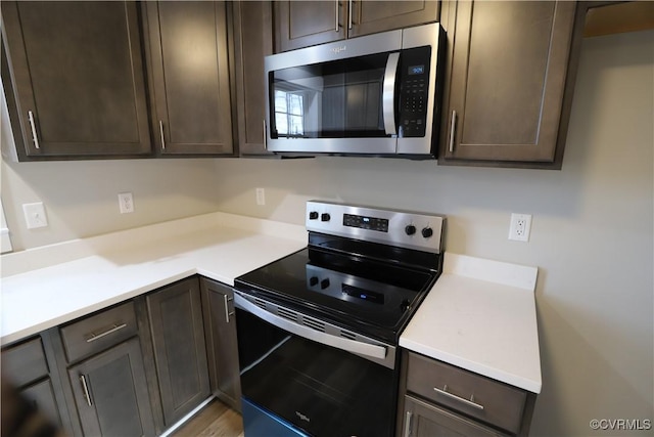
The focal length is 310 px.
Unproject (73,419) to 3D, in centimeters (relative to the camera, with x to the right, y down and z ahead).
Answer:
(-96, 76, 118)

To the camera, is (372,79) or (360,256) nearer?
(372,79)

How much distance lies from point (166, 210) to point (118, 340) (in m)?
0.91

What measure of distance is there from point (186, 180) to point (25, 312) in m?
1.15

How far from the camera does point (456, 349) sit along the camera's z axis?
0.92m

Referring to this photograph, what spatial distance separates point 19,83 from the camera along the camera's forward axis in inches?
42.7

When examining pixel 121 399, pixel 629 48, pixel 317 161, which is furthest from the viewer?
pixel 317 161

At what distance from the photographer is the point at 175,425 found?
5.35 ft

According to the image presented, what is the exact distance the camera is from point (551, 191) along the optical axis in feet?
4.03

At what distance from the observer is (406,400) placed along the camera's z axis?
1.03 m

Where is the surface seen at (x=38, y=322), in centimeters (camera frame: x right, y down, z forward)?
(-95, 34, 104)

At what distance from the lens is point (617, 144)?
1.11 meters

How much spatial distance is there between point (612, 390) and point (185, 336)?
6.06ft

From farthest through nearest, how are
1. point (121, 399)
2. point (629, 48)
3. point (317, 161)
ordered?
point (317, 161) → point (121, 399) → point (629, 48)

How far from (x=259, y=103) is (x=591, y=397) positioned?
192cm

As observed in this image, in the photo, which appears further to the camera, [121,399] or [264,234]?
[264,234]

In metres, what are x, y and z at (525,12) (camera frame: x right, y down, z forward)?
(0.59, -0.61, 0.94)

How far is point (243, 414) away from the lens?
4.96ft

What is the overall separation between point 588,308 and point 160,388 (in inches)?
73.7

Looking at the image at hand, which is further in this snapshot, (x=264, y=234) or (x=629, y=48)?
(x=264, y=234)

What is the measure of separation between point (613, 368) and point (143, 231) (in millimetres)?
2356

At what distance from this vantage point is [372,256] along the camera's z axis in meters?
1.60

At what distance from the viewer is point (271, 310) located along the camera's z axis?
4.11 ft
